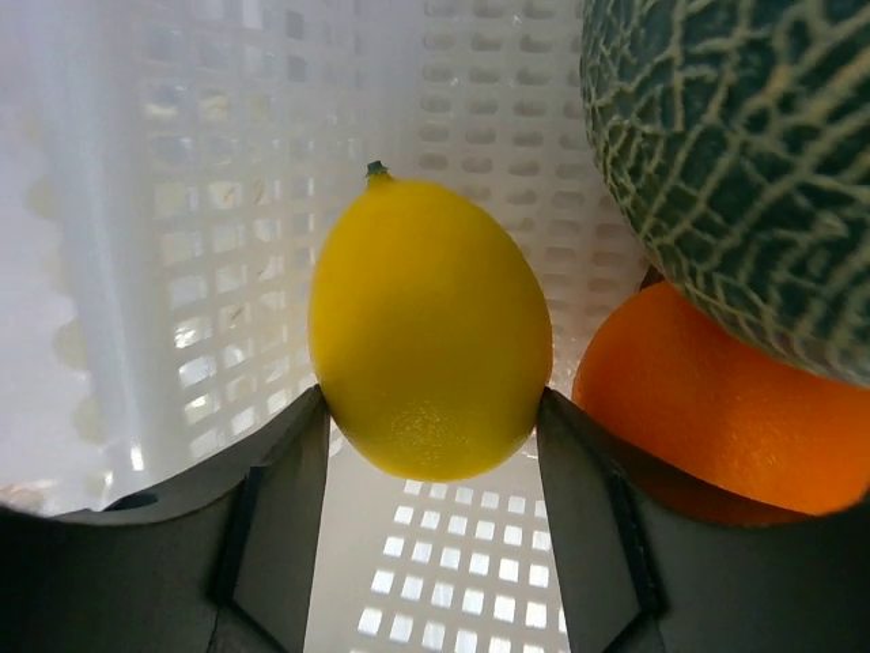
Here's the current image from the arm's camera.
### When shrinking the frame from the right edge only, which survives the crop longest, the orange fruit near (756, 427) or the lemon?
the lemon

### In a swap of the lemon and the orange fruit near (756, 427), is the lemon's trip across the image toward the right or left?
right

